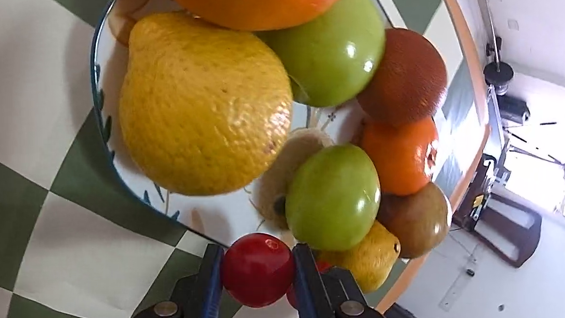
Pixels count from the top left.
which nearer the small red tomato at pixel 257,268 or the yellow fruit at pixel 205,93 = yellow fruit
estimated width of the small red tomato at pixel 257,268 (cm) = 3
